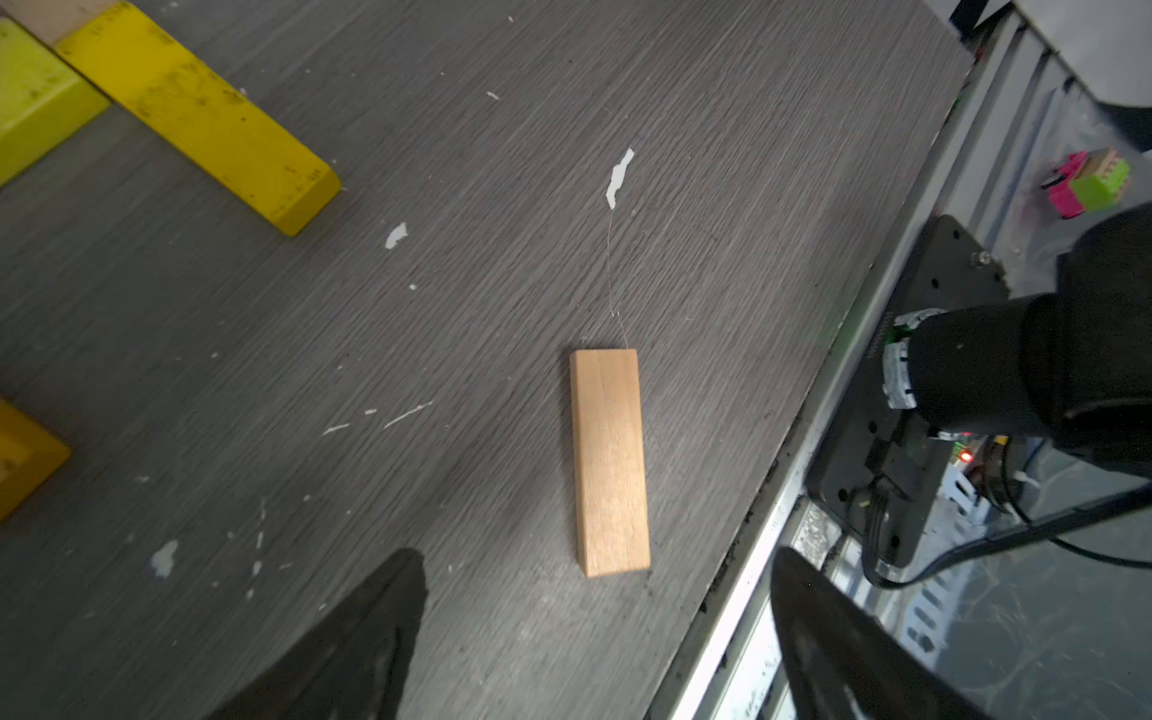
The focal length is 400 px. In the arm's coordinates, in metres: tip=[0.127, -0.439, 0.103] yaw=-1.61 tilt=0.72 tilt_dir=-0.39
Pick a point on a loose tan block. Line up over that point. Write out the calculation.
Loose tan block: pixel (611, 461)
Spot straight below the gripper: (531, 508)
Gap right in the picture ≈ 0.033 m
Gap up in the picture ≈ 0.019 m
Picture right, in the arm's axes = (cos(yaw), sin(yaw)) = (cos(-1.61), sin(-1.61)) = (-0.039, -0.999)
Picture up, in the arm's axes = (-sin(yaw), cos(yaw)) = (0.999, -0.039)
Move = gap right · picture right + gap up · picture up = 0.033 · (-0.039, -0.999) + 0.019 · (0.999, -0.039) = (0.018, -0.034) m
Target = tip + move = (0.127, -0.439) + (0.018, -0.034) = (0.145, -0.473) m
Distance to move = √(0.018² + (-0.034)²) = 0.038 m
Lined up before moving (within 0.02 m)? 0.038 ≥ 0.02, so no
